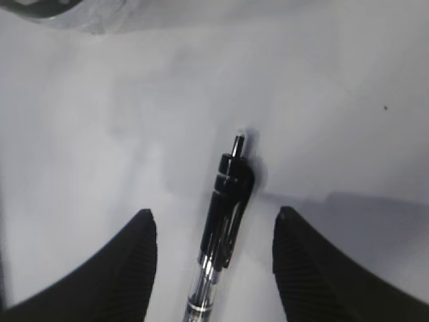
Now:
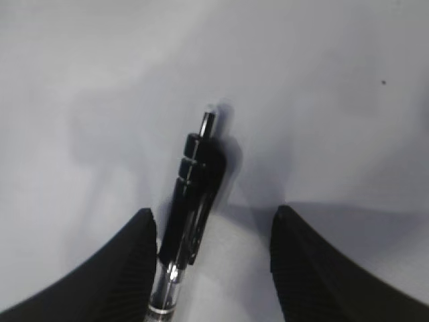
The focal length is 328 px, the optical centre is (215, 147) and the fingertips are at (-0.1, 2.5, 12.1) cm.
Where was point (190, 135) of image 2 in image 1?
[224, 155]
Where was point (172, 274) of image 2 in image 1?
[210, 274]
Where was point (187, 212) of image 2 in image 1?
[223, 220]
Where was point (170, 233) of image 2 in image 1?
[208, 238]
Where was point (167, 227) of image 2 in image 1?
[206, 232]
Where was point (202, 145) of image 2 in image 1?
[234, 164]
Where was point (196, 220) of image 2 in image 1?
[230, 226]
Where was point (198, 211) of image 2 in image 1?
[231, 218]
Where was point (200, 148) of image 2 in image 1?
[232, 166]
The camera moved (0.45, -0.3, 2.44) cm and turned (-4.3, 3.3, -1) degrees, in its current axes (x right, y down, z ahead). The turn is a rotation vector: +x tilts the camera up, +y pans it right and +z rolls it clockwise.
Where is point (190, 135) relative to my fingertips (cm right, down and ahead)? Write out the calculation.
In image 1: (224, 155)
Lens distortion: small
With the camera's turn undone = (224, 155) rotated by (4.3, -3.3, 1) degrees = (205, 130)
Shift in x = 205 − 190 = 15 px
Pixels from centre = 205 − 215 = -10 px
Depth = (focal length × move right − pixels from centre × move ahead) / shift = (328 × 0.45 − (-10) × 2.44) / 15 = (147.6 − (-24.4)) / 15 = 172 / 15 = 11.5 cm
Right of the camera = (x − centre x) × depth / focal length = (190 − 215) × 11.5 / 328 = -0.9 cm
Down from the camera = (y − centre y) × depth / focal length = (135 − 147) × 11.5 / 328 = -0.4 cm
Offset = (right, down, depth) − fingertips = (-0.9, -0.4, 11.5) − (-0.1, 2.5, 12.1) = (-0.8, -2.9, -0.6) cm
Is that point where the fingertips would close? no
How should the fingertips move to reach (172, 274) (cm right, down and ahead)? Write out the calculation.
In image 1: (210, 274)
Lens distortion: small
With the camera's turn undone = (210, 274) rotated by (4.3, -3.3, 1) degrees = (189, 246)
Shift in y = 246 − 274 = -28 px
Pixels from centre = 246 − 147 = 99 px
Depth = (focal length × move down − pixels from centre × move ahead) / shift = (328 × (-0.3) − 99 × 2.44) / (-28) = (-98.4 − 241.56) / (-28) = -339.96 / (-28) = 12.1 cm
Right of the camera = (x − centre x) × depth / focal length = (172 − 215) × 12.1 / 328 = -1.6 cm
Down from the camera = (y − centre y) × depth / focal length = (274 − 147) × 12.1 / 328 = 4.7 cm
Offset = (right, down, depth) − fingertips = (-1.6, 4.7, 12.1) − (-0.1, 2.5, 12.1) = (-1.5, 2.2, 0.0) cm
Is that point where the fingertips would close? no
